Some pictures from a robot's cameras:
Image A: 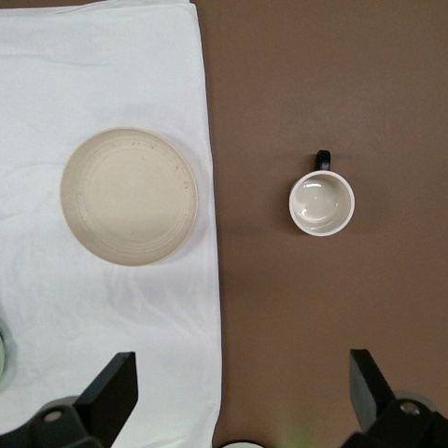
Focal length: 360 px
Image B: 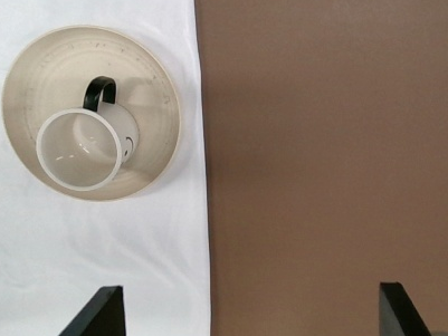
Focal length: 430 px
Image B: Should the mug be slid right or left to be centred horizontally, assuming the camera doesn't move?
right
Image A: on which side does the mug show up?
right
